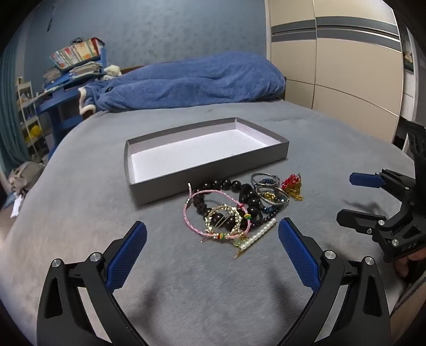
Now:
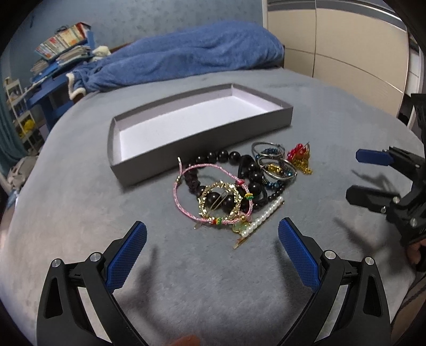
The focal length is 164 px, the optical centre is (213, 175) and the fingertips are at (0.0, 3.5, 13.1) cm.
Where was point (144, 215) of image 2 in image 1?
[157, 230]
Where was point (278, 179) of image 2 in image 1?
[272, 204]
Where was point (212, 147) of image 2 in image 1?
[218, 176]
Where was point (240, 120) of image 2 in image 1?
[242, 154]
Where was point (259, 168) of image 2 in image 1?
[257, 195]
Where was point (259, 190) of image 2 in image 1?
[256, 213]
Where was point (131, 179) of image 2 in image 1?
[146, 198]
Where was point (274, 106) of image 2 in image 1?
[273, 140]
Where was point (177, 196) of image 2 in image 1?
[187, 216]
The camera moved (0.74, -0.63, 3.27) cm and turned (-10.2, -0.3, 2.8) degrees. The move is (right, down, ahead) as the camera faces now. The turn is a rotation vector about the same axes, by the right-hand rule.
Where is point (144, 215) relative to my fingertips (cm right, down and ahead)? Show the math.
In image 1: (157, 230)
Lens distortion: small
Without the rotation = (157, 230) rotated by (10.2, 0.3, -2.8) degrees = (162, 201)
Parallax in x = 162 - 144 = 18 px
Pixels from centre = 162 - 213 = -51 px
Depth = (focal length * move right - pixels from centre * move ahead) / parallax = (164 * 0.74 - (-51) * 3.27) / 18 = (121.36 - (-166.77)) / 18 = 288.13 / 18 = 16.0 cm
Right of the camera ≈ -7.2 cm
Down from the camera ≈ 4.3 cm
From the fingertips = (right, down, depth) - fingertips = (-7.2, 4.3, 16.0) - (0.0, 3.5, 13.1) = (-7.2, 0.8, 2.9) cm
Between the fingers? no
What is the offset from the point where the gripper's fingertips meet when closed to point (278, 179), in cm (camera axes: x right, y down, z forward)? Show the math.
In image 1: (272, 204)
Lens distortion: small
Without the rotation = (272, 204) rotated by (10.2, 0.3, -2.8) degrees = (273, 172)
Parallax in y = 172 - 179 = -7 px, too small to triangulate
Depth ≈ 16.5 cm
Right of the camera ≈ 6.9 cm
Down from the camera ≈ 0.4 cm
From the fingertips = (right, down, depth) - fingertips = (6.9, 0.4, 16.5) - (0.0, 3.5, 13.1) = (6.9, -3.1, 3.4) cm
Between the fingers? no
